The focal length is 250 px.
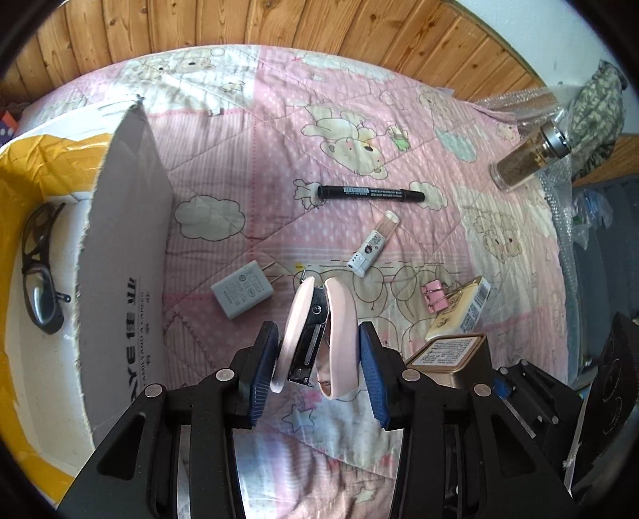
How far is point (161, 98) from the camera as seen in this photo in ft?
0.73

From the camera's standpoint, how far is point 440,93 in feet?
1.35

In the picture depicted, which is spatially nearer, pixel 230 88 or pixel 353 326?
pixel 353 326

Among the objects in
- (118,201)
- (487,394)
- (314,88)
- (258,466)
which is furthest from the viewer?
(314,88)

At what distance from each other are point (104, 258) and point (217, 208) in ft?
0.45

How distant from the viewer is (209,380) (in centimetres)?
7.3

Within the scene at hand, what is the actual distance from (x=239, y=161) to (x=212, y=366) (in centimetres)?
19.6

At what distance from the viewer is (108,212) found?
8.6 centimetres

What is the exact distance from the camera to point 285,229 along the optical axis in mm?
222

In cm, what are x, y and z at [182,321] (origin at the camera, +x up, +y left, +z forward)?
(-4.6, 10.9, 17.7)

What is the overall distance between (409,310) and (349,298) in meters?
0.15

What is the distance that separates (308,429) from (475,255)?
0.29 metres

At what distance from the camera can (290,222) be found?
0.23 meters

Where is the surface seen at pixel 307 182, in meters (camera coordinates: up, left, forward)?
(0.084, 0.009, 0.243)

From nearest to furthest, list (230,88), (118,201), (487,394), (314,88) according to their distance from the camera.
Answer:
(487,394)
(118,201)
(230,88)
(314,88)

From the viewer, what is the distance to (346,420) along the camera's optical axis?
0.616ft

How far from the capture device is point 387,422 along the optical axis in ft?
0.21

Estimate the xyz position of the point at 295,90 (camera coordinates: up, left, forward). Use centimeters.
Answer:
(24.2, 2.9, 27.9)

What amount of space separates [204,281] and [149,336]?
69 mm

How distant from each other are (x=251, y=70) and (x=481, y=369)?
43.4 centimetres

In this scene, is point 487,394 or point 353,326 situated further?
point 353,326

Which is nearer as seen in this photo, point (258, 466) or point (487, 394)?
point (487, 394)

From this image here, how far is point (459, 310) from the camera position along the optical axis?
0.20 metres
